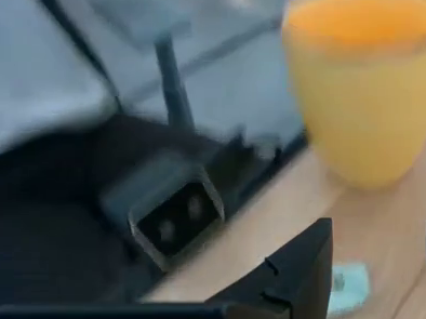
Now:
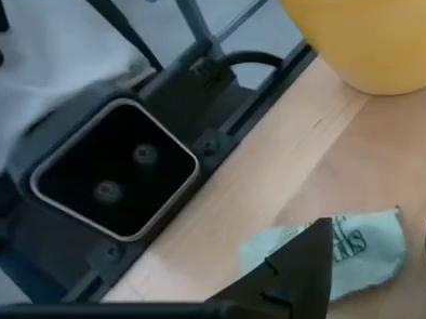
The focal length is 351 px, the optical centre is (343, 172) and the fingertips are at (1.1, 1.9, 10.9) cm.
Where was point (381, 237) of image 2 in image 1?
[355, 281]
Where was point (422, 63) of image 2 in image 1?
[389, 157]
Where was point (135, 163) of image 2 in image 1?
[188, 208]
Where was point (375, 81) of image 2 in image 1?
[355, 168]
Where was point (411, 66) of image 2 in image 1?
[382, 158]
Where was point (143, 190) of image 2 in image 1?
[185, 228]
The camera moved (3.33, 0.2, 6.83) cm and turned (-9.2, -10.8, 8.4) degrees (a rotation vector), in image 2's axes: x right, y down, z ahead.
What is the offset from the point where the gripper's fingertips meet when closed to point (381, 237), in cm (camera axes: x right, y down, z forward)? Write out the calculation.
Match in image 1: (355, 281)
Lens distortion: small
Corrected for the turn = (355, 281) rotated by (9.2, 10.8, -8.4) degrees = (433, 216)
Disparity in x = 433 - 381 = 52 px
Pixels from centre = 433 - 343 = 90 px
Depth = (focal length * move right - pixels from centre * move ahead) / disparity = (351 * 3.33 - 90 * 6.83) / 52 = (1168.83 - 614.7) / 52 = 554.13 / 52 = 10.7 cm
Right of the camera = (x - centre x) * depth / focal length = (381 - 343) * 10.7 / 351 = 1.2 cm
Down from the camera = (y - centre y) * depth / focal length = (237 - 172) * 10.7 / 351 = 2.0 cm
Offset = (right, down, depth) - fingertips = (1.2, 2.0, 10.7) - (1.1, 1.9, 10.9) = (0.1, 0.1, -0.2) cm
Is that point where the fingertips would close? yes
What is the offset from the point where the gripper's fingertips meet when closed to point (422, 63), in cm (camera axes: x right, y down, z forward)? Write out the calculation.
Match in image 1: (389, 157)
Lens distortion: small
Corrected for the turn = (389, 157) rotated by (9.2, 10.8, -8.4) degrees = (453, 86)
Disparity in x = 453 - 422 = 31 px
Pixels from centre = 453 - 343 = 110 px
Depth = (focal length * move right - pixels from centre * move ahead) / disparity = (351 * 3.33 - 110 * 6.83) / 31 = (1168.83 - 751.3) / 31 = 417.53 / 31 = 13.5 cm
Right of the camera = (x - centre x) * depth / focal length = (422 - 343) * 13.5 / 351 = 3.0 cm
Down from the camera = (y - centre y) * depth / focal length = (63 - 172) * 13.5 / 351 = -4.2 cm
Offset = (right, down, depth) - fingertips = (3.0, -4.2, 13.5) - (1.1, 1.9, 10.9) = (1.9, -6.1, 2.6) cm
Is that point where the fingertips would close? no
